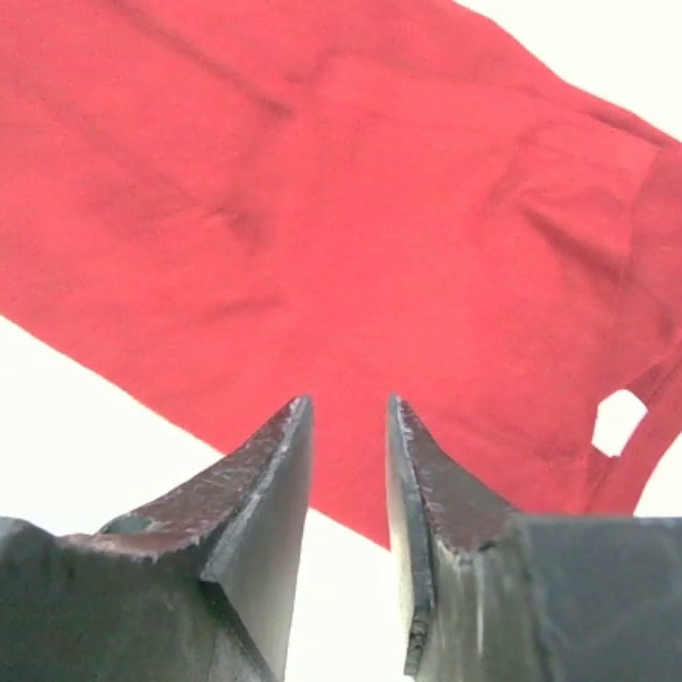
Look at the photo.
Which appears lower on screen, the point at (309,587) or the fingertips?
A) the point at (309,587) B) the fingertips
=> A
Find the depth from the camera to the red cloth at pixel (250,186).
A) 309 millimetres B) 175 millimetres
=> A
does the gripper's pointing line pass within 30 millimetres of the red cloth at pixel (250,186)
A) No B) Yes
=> A
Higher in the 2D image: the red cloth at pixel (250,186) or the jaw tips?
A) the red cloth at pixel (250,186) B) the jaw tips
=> A
